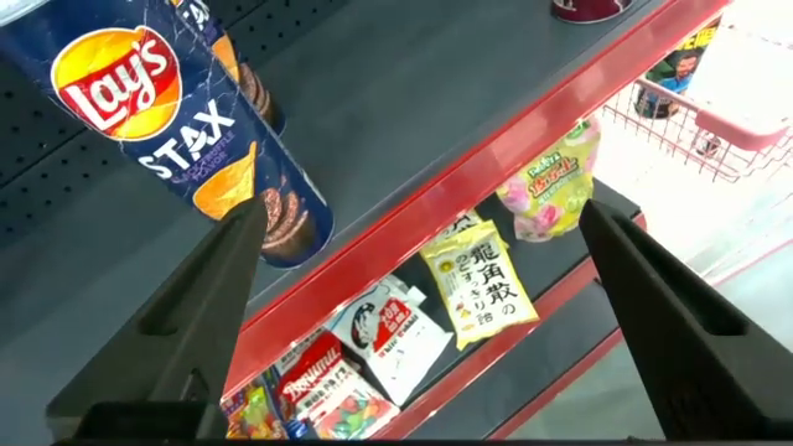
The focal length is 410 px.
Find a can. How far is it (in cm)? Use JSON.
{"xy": [108, 55], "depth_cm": 16.5}
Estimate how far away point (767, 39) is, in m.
0.704
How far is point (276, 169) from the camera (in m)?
0.246
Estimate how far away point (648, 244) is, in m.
0.104
